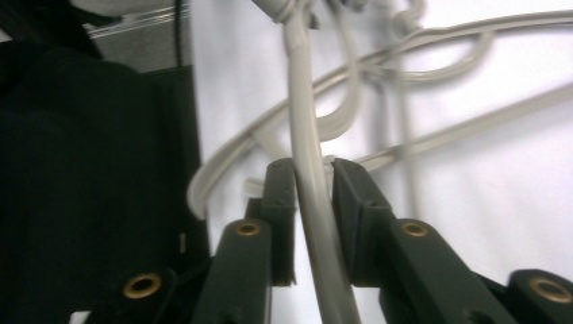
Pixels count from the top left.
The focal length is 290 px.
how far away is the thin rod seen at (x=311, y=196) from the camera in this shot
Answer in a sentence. It's 91 mm away.
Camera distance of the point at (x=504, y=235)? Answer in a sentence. The depth is 185 mm.
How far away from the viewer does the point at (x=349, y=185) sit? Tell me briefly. Roughly 85 mm from the viewpoint.
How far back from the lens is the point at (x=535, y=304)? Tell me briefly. Somewhere near 53 mm.
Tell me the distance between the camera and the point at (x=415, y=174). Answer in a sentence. It's about 206 mm away.
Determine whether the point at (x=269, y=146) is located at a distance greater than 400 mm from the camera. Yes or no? No
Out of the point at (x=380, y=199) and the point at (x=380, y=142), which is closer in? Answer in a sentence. That would be the point at (x=380, y=199).
